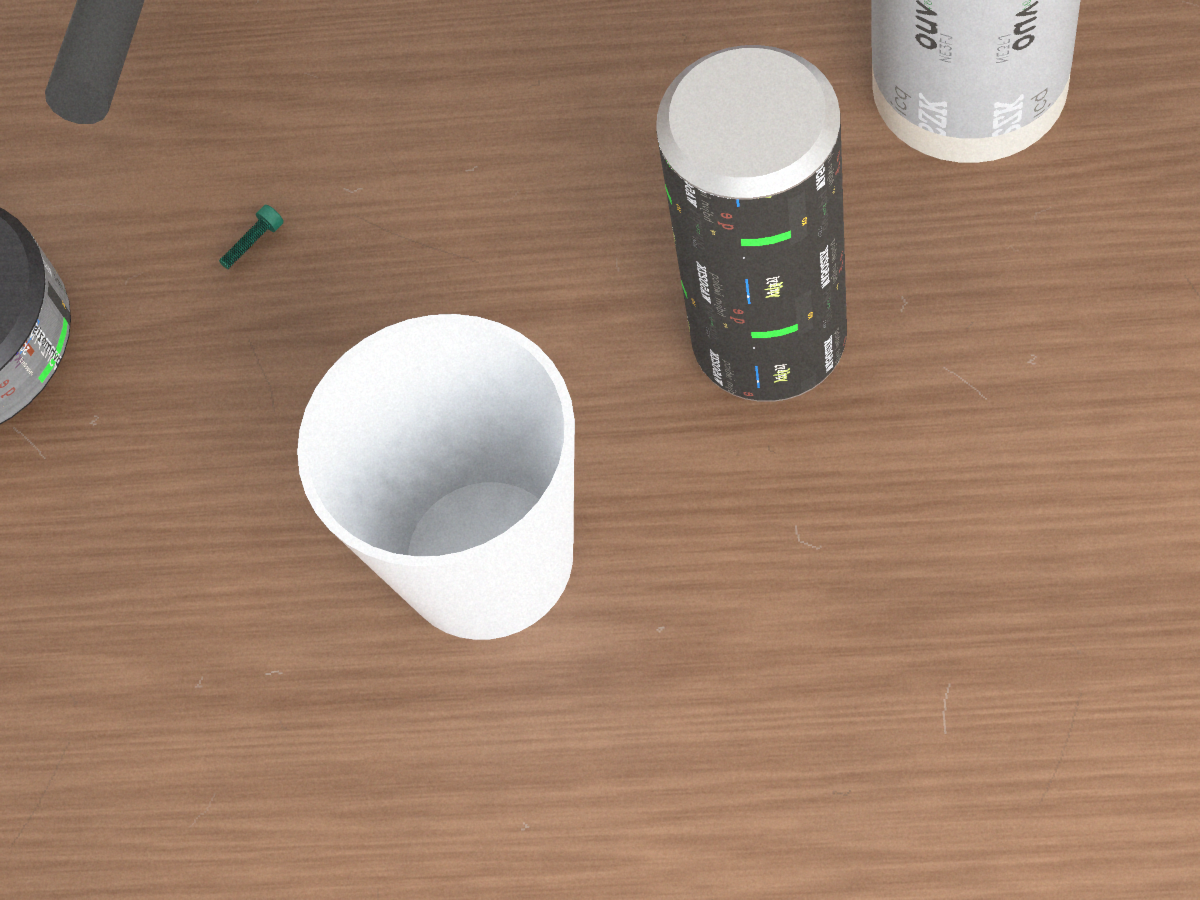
Measured from the camera, the cup at (448, 469) is 700 millimeters away.
The spot at pixel (1063, 167) lies at a distance from the bolt at (253, 234) of about 289 millimeters.
The segment joining the can at (757, 218) and the cup at (448, 469) has a length of 151 millimeters.
The camera sees the bolt at (253, 234) at a depth of 762 millimeters.
